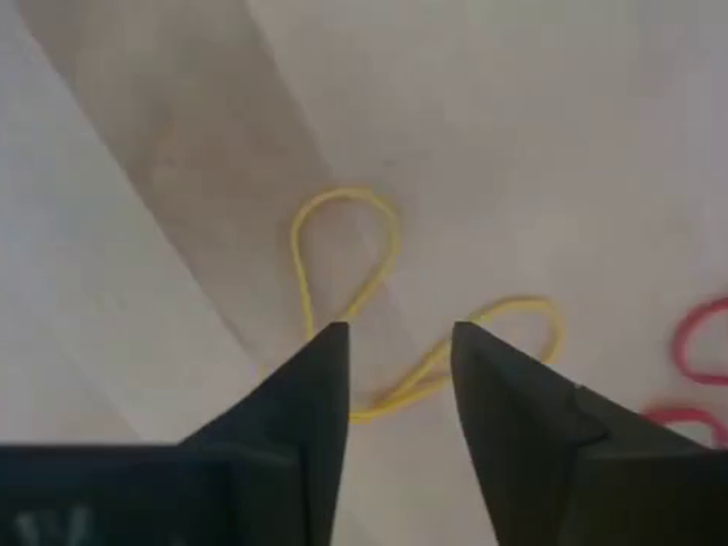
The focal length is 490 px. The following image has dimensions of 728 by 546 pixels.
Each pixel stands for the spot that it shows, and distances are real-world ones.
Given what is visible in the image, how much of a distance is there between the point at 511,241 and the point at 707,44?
7.1 centimetres

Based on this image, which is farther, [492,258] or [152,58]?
[492,258]

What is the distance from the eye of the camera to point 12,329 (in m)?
0.135

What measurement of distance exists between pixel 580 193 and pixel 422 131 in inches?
1.98

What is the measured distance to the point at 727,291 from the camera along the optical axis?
0.163m

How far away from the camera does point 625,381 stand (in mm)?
171

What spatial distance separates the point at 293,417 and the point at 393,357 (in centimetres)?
9.2

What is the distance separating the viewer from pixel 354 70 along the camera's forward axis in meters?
0.122

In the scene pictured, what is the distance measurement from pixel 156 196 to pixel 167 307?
0.106 ft

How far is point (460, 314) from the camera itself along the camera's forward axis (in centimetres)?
15.2

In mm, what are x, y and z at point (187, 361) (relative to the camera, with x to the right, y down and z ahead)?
(-53, 27, 146)

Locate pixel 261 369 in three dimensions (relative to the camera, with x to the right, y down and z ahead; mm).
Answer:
(-32, 29, 150)

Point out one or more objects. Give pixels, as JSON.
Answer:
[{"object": "yellow rubber band", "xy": [358, 302]}]

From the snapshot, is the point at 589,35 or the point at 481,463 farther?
the point at 589,35

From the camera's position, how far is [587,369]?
0.547 feet

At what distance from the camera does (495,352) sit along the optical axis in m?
0.089

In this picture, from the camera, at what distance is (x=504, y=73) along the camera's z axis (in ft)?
0.417

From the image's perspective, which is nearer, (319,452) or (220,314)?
(319,452)
